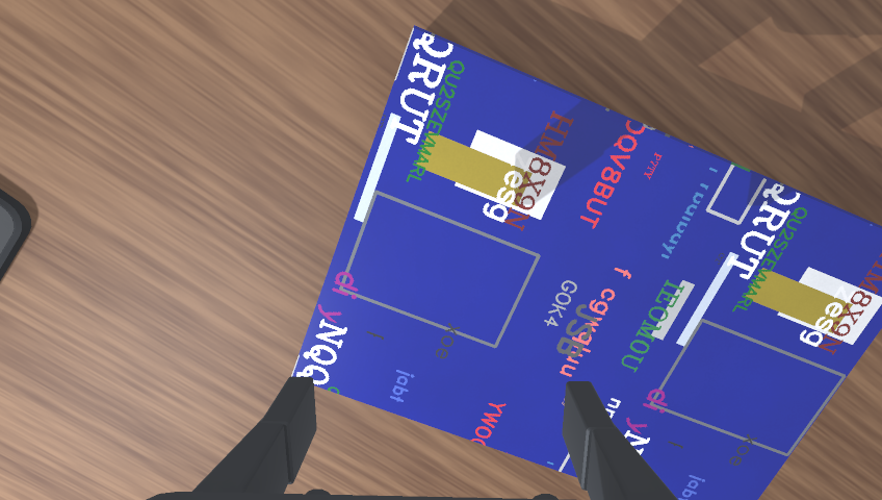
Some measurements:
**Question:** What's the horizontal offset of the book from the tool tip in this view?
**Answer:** 0.056 meters right

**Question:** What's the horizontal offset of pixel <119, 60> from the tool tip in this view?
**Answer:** 0.132 meters left

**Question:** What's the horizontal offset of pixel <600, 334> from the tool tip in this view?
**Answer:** 0.064 meters right

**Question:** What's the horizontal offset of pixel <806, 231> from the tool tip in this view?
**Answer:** 0.137 meters right

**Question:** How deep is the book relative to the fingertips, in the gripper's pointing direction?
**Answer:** 0.068 meters

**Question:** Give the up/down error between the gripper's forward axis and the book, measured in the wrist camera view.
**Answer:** 0.013 meters up

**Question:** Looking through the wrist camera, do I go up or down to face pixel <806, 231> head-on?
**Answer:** up

